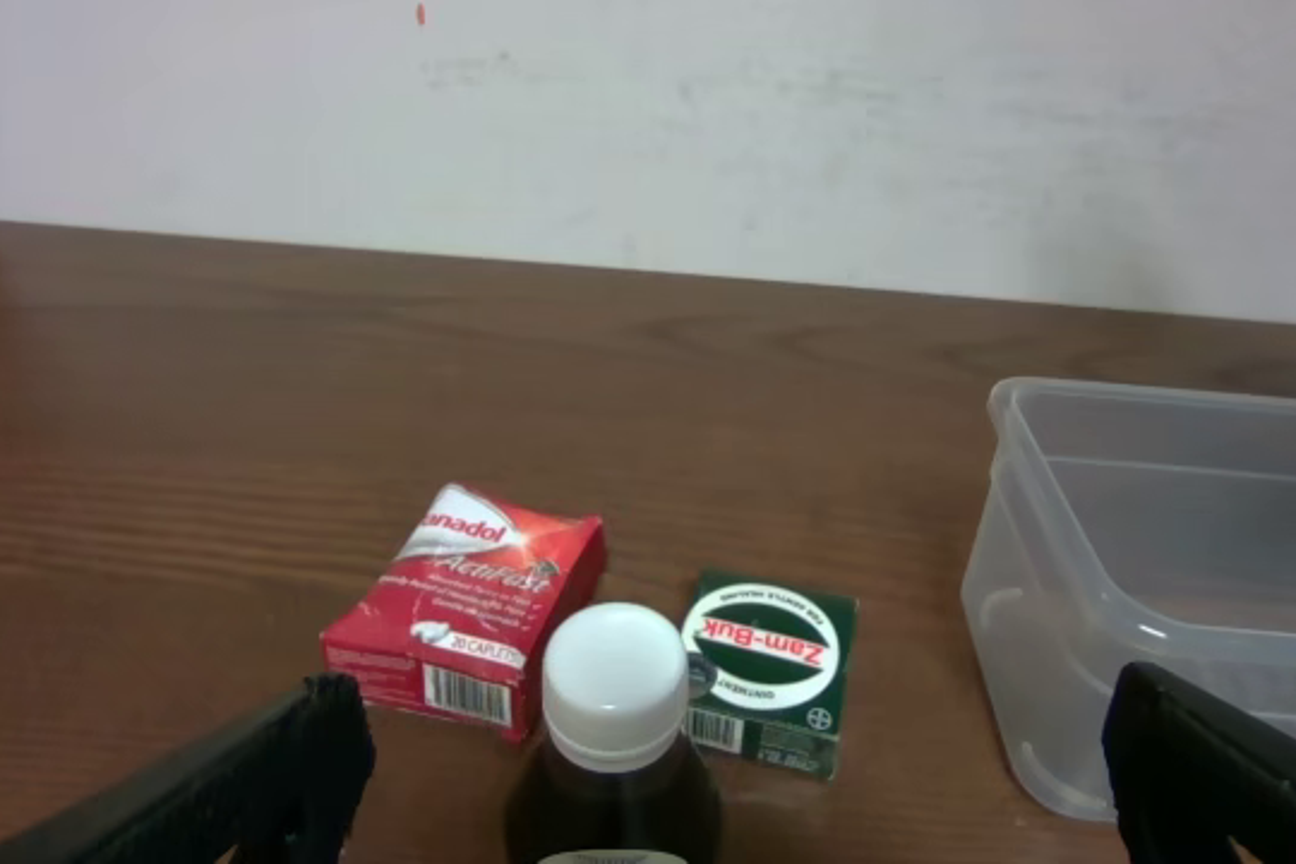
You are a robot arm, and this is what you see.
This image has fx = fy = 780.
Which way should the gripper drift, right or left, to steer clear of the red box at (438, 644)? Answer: right
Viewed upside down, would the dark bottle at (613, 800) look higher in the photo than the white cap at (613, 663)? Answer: yes
